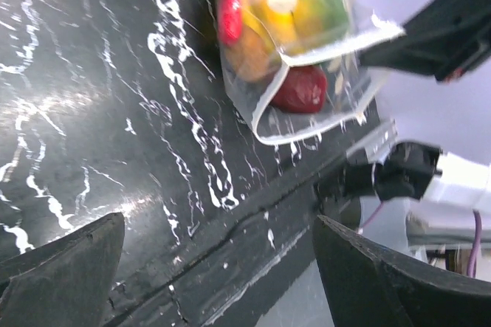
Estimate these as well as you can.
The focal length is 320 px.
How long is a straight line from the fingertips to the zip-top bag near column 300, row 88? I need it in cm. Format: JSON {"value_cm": 29.4}
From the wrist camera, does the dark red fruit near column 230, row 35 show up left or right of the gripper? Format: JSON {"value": "right"}
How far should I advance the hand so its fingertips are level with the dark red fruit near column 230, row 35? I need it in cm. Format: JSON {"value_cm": 26.8}
